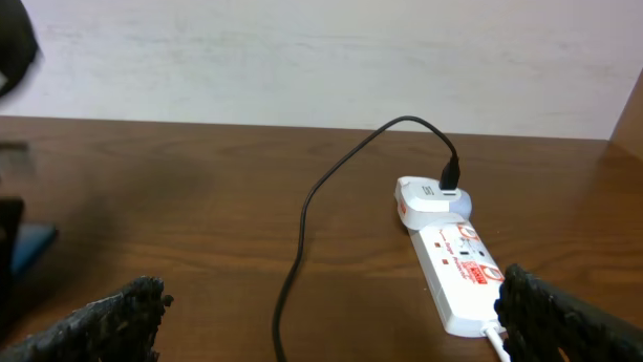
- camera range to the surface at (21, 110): 59.6 cm.
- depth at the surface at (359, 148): 53.4 cm.
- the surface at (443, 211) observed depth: 33.6 cm.
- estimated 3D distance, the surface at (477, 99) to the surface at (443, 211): 35.0 cm.
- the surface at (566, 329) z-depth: 6.8 cm.
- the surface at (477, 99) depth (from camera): 59.8 cm.
